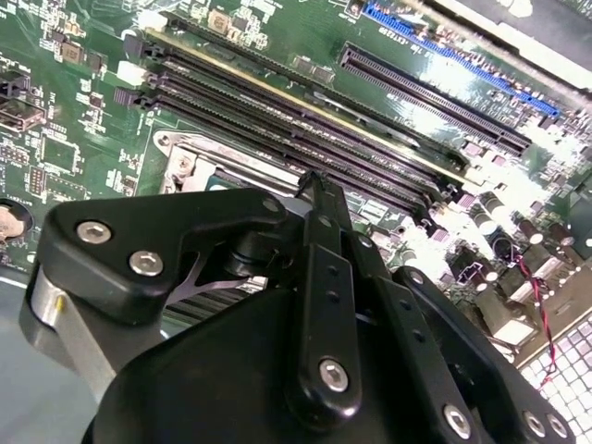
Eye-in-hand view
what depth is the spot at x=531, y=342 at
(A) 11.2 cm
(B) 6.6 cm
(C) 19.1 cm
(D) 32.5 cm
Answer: (C)
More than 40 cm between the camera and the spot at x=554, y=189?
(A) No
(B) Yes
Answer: (A)
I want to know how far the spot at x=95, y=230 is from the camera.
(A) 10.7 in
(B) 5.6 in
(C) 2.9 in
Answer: (C)
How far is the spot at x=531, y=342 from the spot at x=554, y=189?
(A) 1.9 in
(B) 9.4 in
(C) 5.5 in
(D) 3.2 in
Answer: (D)
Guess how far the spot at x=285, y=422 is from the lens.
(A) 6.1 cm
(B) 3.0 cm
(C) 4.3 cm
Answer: (A)
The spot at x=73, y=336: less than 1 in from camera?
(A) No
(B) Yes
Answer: (A)
